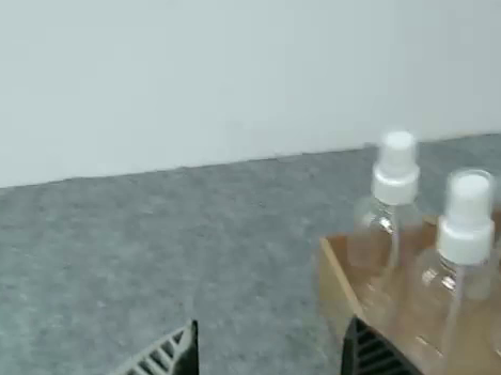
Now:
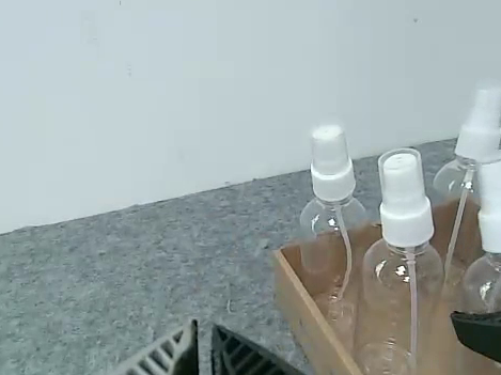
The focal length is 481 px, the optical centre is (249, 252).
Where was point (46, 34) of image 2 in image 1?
out of view
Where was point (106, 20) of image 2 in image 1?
out of view
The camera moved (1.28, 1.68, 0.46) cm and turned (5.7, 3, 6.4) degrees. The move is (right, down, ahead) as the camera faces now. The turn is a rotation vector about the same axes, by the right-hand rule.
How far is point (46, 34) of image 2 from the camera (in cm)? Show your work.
In image 1: out of view, so can't triangulate
Depth ≈ 35.9 cm
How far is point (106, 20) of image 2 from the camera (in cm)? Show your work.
In image 1: out of view, so can't triangulate
Depth ≈ 36.2 cm
